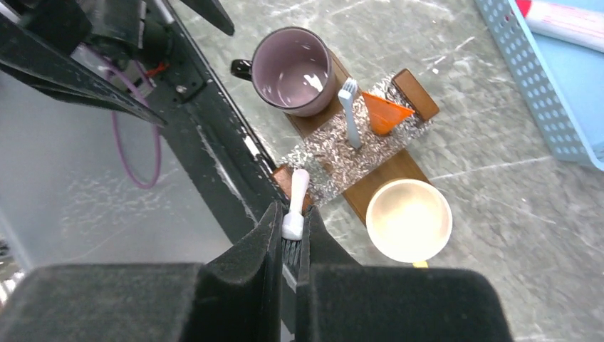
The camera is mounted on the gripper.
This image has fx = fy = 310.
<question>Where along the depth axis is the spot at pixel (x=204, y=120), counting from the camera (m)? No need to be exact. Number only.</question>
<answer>0.48</answer>
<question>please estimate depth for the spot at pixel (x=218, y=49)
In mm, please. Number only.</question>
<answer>470</answer>
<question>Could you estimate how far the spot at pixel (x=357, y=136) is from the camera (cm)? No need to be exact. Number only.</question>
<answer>34</answer>
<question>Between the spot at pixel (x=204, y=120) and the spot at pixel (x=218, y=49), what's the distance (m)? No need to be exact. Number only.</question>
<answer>0.11</answer>
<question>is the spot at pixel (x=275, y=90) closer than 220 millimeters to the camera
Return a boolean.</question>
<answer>False</answer>
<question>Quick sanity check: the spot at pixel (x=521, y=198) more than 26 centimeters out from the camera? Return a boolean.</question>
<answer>True</answer>
